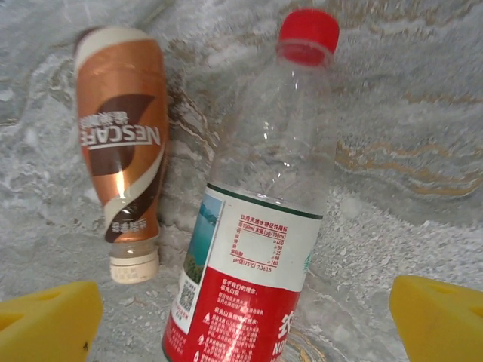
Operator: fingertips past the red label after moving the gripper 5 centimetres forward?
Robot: yes
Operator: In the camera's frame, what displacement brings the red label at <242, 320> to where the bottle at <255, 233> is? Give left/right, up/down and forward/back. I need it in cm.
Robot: 0.6 to the right; 4.0 up; 0.1 back
